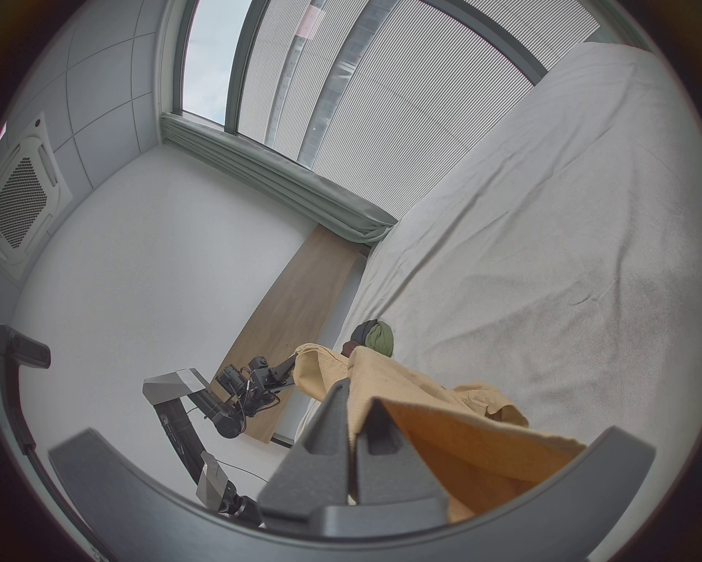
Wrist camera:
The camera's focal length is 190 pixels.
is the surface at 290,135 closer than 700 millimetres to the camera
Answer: no
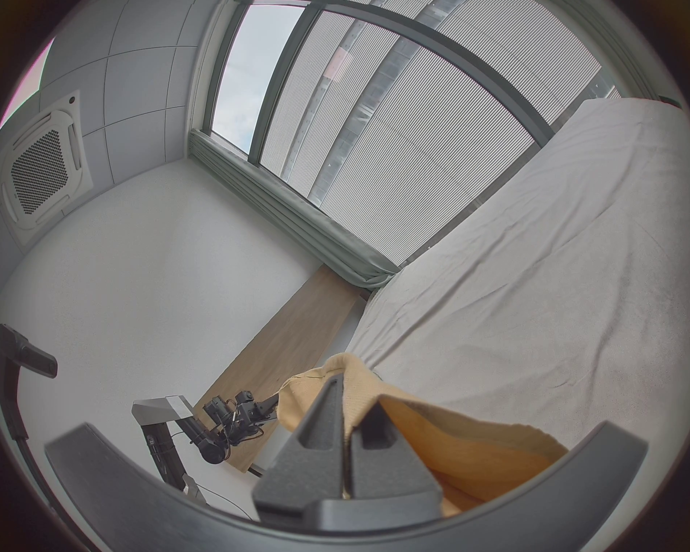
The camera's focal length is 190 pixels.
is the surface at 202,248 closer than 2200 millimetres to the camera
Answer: yes
